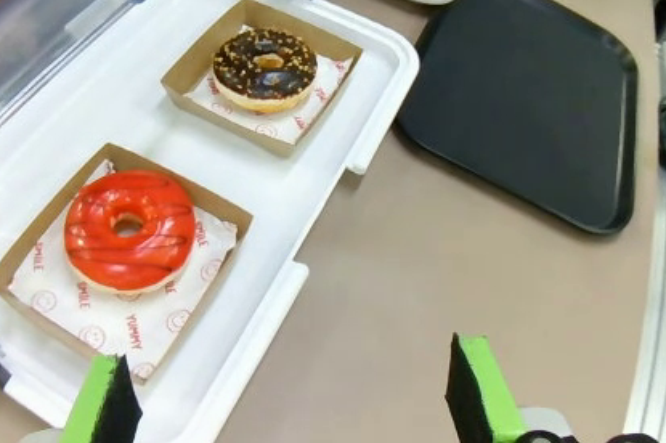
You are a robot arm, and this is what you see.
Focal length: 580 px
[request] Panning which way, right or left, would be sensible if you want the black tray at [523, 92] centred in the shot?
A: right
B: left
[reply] A
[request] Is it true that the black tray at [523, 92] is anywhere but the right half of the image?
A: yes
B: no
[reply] B
